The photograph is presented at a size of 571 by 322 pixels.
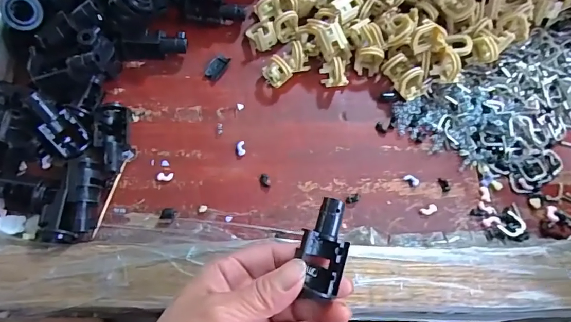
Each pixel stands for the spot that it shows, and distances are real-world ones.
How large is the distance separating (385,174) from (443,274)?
83 mm

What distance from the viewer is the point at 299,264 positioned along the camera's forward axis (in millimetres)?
206

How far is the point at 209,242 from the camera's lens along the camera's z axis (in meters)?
0.289

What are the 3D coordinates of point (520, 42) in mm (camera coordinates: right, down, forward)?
(194, -98, 341)

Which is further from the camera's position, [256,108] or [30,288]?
[256,108]

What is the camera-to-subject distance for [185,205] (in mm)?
303

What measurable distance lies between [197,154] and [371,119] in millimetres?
145

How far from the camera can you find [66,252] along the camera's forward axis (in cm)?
27.4

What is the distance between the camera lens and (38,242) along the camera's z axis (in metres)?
0.276

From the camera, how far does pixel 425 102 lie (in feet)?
1.106

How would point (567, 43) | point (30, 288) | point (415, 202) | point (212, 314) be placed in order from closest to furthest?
point (212, 314)
point (30, 288)
point (415, 202)
point (567, 43)

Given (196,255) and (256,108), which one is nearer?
(196,255)

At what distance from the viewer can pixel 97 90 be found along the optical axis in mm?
325

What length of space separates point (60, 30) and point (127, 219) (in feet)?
0.496

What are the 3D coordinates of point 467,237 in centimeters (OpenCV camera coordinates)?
(13.5, 5.6, 31.0)

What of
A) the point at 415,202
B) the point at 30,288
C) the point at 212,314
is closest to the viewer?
the point at 212,314

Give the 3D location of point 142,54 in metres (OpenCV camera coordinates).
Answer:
(-0.120, -0.090, 0.331)

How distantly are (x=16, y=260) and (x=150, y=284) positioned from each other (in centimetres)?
9.2

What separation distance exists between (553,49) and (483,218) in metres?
0.160

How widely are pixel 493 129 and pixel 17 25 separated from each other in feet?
1.208

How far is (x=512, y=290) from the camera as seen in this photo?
0.287 meters

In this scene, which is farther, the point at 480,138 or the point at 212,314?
the point at 480,138

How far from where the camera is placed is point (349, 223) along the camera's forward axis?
1.015 feet
